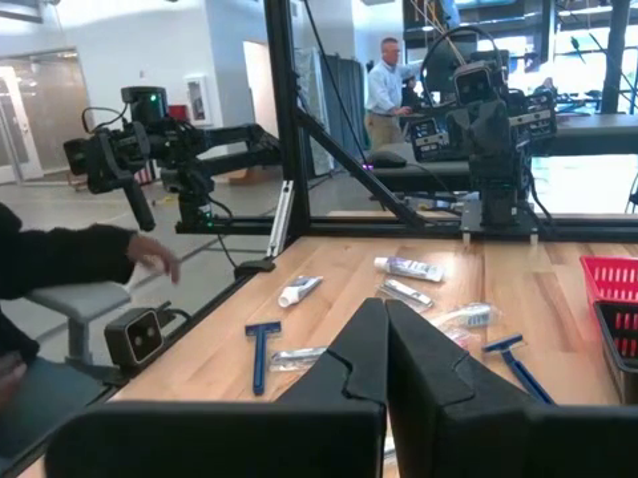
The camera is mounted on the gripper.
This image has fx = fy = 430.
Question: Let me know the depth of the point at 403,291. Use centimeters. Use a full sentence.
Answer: Looking through the camera, the point at 403,291 is about 53 cm away.

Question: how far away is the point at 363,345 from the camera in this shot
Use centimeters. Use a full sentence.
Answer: The distance between the lens and the point at 363,345 is 8 cm.

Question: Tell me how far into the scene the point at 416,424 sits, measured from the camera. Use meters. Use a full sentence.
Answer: In camera coordinates, the point at 416,424 has a depth of 0.07 m.

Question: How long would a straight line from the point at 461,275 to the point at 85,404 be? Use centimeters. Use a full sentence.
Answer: Going straight from the point at 461,275 to the point at 85,404 covers 46 cm.

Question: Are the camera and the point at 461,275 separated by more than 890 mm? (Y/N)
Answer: N

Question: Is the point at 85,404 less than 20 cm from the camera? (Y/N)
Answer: N

